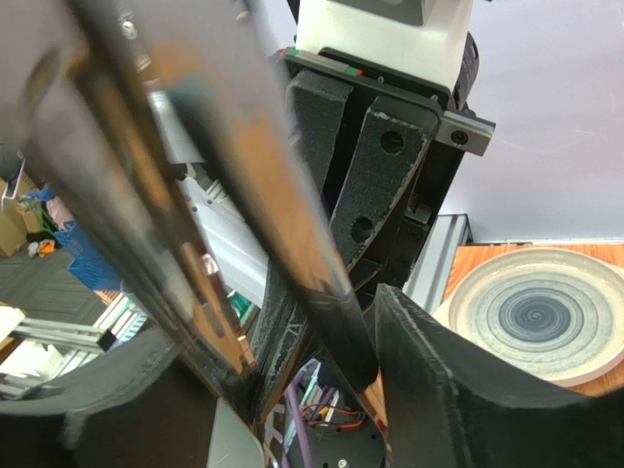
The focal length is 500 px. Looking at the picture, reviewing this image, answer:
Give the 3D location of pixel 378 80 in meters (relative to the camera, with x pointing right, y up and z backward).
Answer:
(0.022, 0.052, -0.171)

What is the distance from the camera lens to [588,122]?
1.873 ft

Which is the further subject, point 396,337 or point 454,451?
point 396,337

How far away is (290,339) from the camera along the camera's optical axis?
0.574 feet

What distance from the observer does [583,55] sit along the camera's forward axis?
0.531 m

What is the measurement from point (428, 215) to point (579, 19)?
1.431ft

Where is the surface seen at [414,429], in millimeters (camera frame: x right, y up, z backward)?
(19, -35, -91)

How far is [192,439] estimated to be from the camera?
98 mm

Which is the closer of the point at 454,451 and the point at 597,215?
the point at 454,451

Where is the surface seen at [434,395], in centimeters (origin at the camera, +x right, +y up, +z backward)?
(1.9, -2.4, -7.6)

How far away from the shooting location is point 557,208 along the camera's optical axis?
65.4cm

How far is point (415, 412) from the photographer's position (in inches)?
3.50

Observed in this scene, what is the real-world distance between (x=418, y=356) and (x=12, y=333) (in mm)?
1007

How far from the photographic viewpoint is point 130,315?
2.748ft

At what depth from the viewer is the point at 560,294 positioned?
55.4cm

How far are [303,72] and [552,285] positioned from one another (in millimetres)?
495

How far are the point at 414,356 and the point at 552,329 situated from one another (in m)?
0.499

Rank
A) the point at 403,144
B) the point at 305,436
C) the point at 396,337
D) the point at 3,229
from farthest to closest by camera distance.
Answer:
the point at 3,229, the point at 305,436, the point at 403,144, the point at 396,337

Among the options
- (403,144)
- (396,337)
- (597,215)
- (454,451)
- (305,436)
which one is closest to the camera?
(454,451)

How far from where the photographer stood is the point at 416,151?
160 mm

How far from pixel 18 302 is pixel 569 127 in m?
3.085

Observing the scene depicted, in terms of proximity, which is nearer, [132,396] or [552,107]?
[132,396]

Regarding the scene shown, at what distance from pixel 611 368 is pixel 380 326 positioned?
17.30 inches
